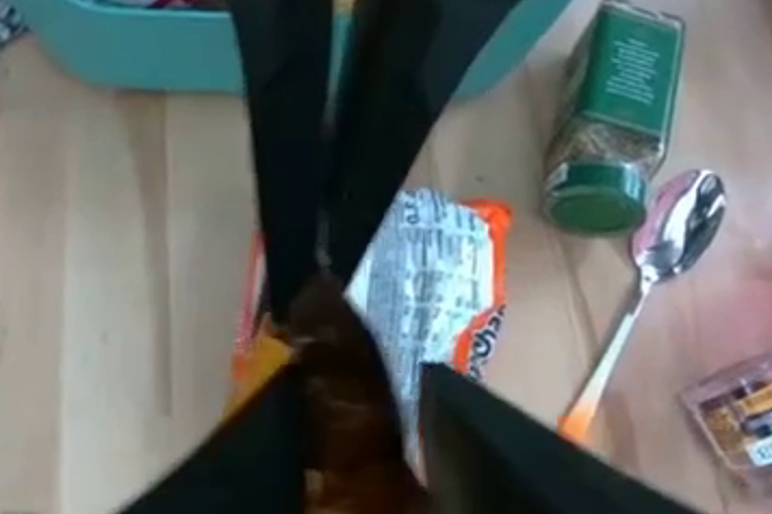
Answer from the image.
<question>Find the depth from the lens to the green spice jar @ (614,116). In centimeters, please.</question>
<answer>Estimated at 31.0 centimeters.</answer>
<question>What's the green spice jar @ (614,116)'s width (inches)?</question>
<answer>1.8 inches or so.</answer>
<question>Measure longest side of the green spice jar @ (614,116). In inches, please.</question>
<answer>Probably 4.3 inches.</answer>
